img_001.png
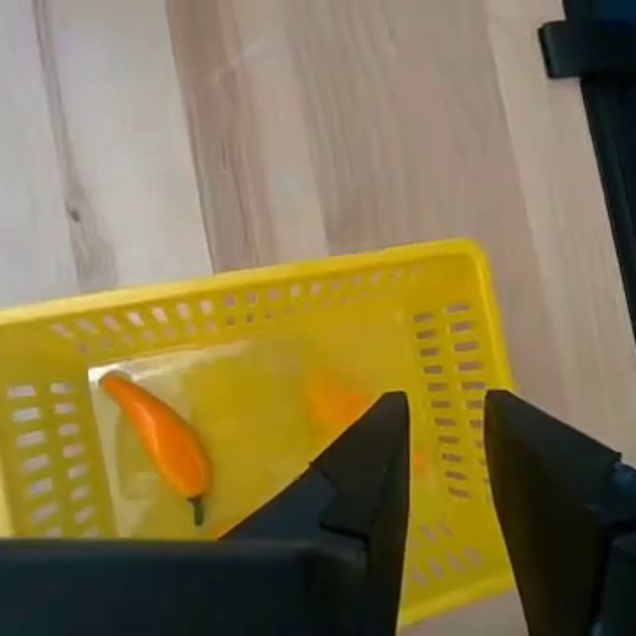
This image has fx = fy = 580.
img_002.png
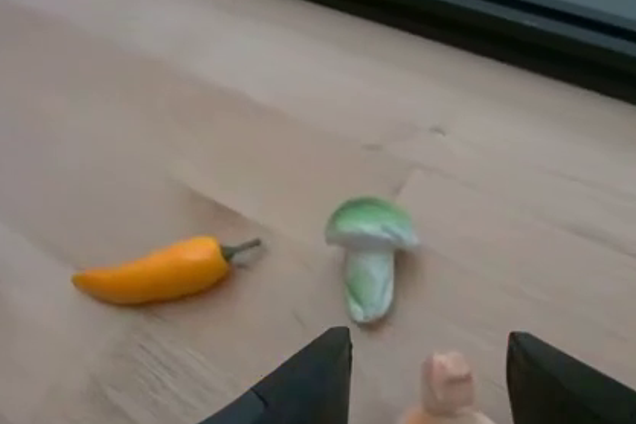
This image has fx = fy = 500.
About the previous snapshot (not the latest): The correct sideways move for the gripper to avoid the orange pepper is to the right.
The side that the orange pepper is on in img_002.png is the left.
